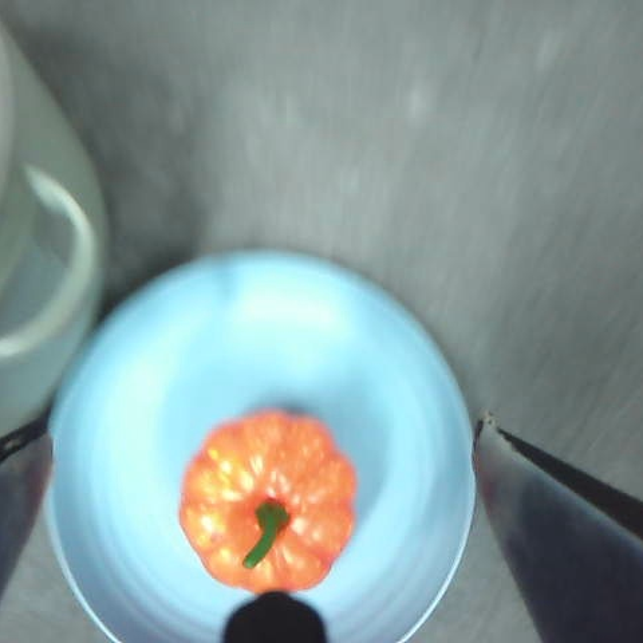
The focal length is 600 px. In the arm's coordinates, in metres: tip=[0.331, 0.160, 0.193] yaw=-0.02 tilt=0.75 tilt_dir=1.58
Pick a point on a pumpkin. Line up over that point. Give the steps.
Pumpkin: pixel (268, 516)
Where the gripper would land: (268, 492)
Gap right in the picture ≈ 0.000 m
Gap up in the picture ≈ -0.010 m
Picture right, in the arm's axes = (cos(yaw), sin(yaw)) = (cos(-0.02), sin(-0.02)) = (1.000, -0.020)
Picture up, in the arm's axes = (-sin(yaw), cos(yaw)) = (0.020, 1.000)
Move = gap right × picture right + gap up × picture up = 0.000 × (1.000, -0.020) + (-0.010) × (0.020, 1.000) = (0.000, -0.010) m
Goal = tip + move = (0.331, 0.160) + (0.000, -0.010) = (0.331, 0.150) m
Distance to move = √(0.000² + (-0.010)²) = 0.010 m
Already lined up (within 0.02 m)? 0.010 < 0.02, so yes
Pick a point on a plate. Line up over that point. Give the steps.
Plate: pixel (255, 335)
Where the gripper would land: (268, 492)
Gap right in the picture ≈ -0.009 m
Gap up in the picture ≈ 0.085 m
Picture right, in the arm's axes = (cos(yaw), sin(yaw)) = (cos(-0.02), sin(-0.02)) = (1.000, -0.020)
Picture up, in the arm's axes = (-sin(yaw), cos(yaw)) = (0.020, 1.000)
Move = gap right × picture right + gap up × picture up = -0.009 × (1.000, -0.020) + 0.085 × (0.020, 1.000) = (-0.007, 0.085) m
Goal = tip + move = (0.331, 0.160) + (-0.007, 0.085) = (0.324, 0.245) m
Distance to move = √((-0.007)² + 0.085²) = 0.085 m
Already lined up (within 0.02 m)? 0.085 ≥ 0.02, so no
